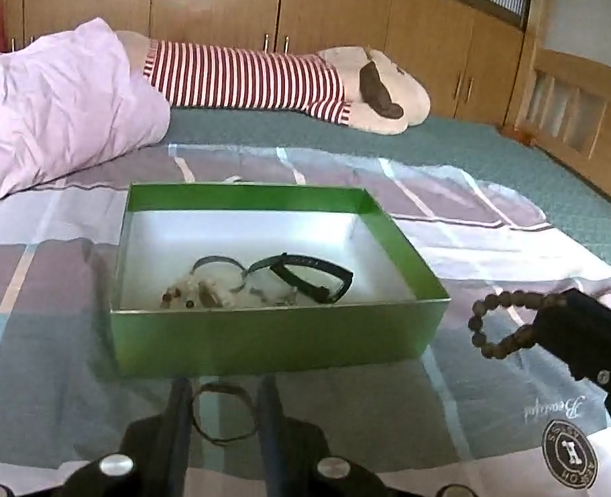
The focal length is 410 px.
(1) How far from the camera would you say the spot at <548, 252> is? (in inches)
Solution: 25.6 inches.
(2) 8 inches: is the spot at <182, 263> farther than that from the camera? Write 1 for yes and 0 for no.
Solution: 1
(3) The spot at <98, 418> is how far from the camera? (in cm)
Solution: 25.0 centimeters.
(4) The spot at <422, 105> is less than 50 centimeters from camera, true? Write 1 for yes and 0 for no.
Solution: 0
